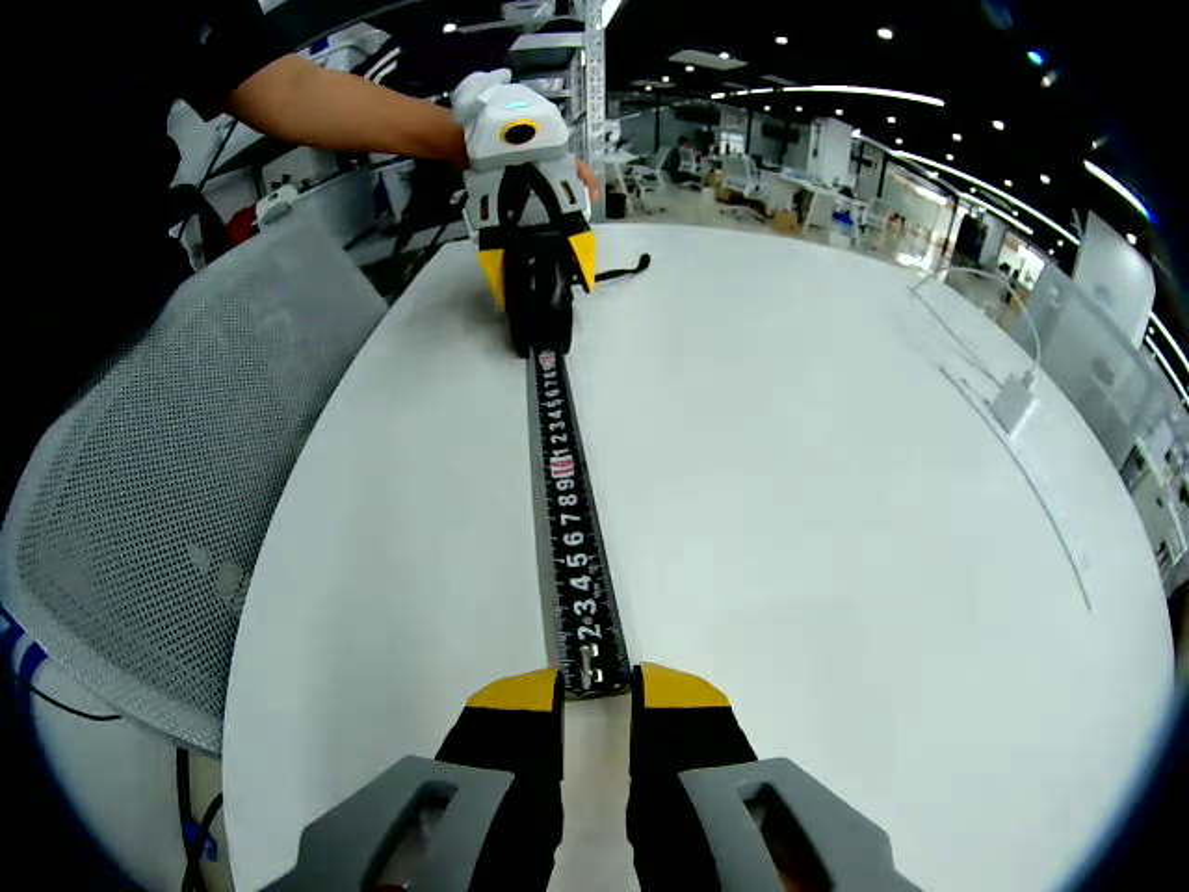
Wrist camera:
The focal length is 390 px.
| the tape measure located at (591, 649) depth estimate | 12.2 cm |
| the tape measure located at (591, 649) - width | 2.2 cm |
